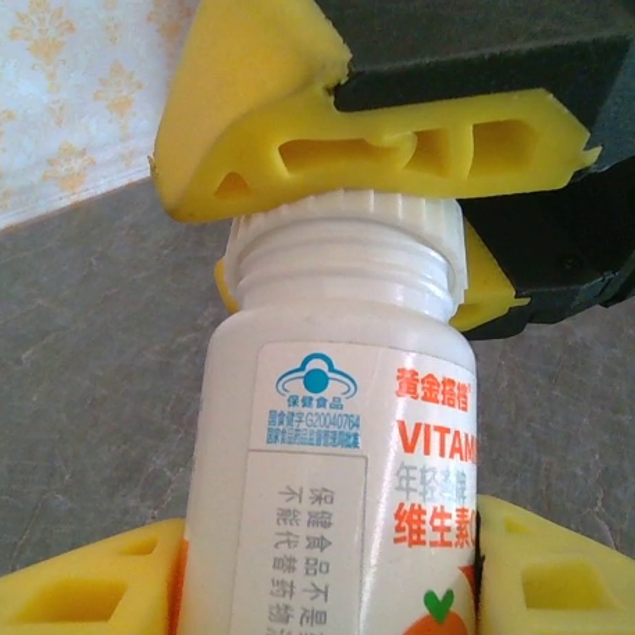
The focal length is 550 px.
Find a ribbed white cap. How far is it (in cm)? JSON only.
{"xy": [432, 221], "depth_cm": 8.1}
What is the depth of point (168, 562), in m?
0.072
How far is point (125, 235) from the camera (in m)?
0.531
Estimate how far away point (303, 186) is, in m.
0.078
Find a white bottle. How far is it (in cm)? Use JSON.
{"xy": [331, 534], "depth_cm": 6.4}
